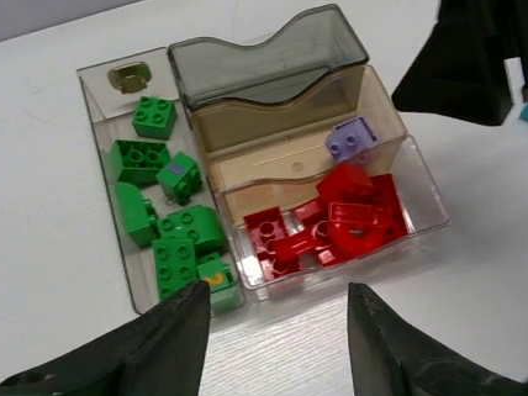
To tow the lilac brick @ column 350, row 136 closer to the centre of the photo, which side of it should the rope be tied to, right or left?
left
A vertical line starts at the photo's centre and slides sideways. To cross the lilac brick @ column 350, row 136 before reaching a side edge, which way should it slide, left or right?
right
